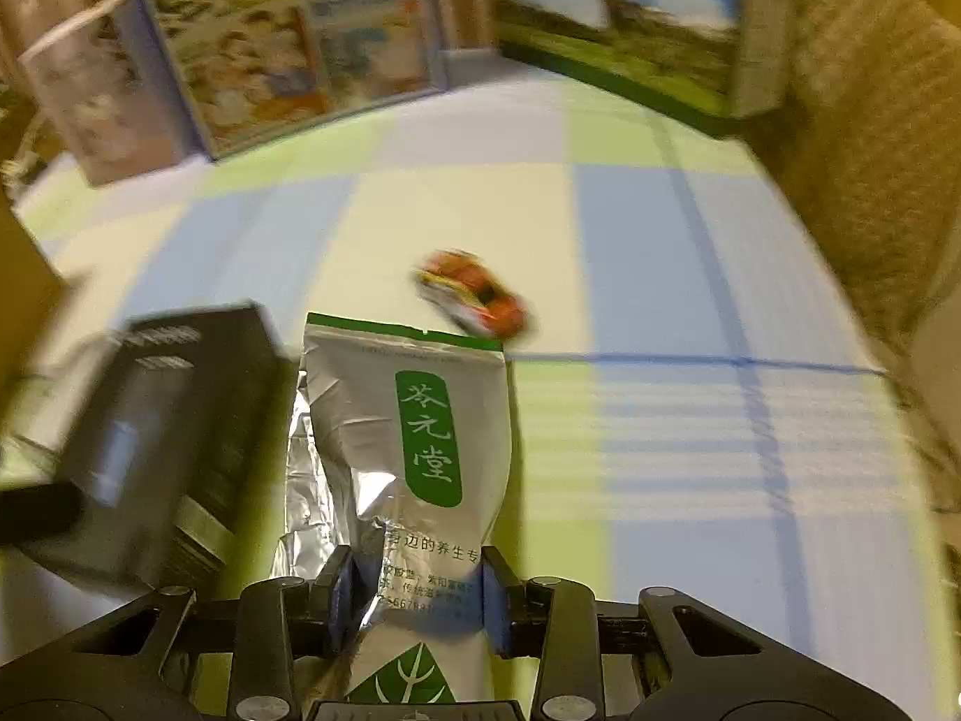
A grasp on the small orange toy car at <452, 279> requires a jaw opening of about 2.8 cm.
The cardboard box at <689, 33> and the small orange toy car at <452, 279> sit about 29.0 cm from each other.
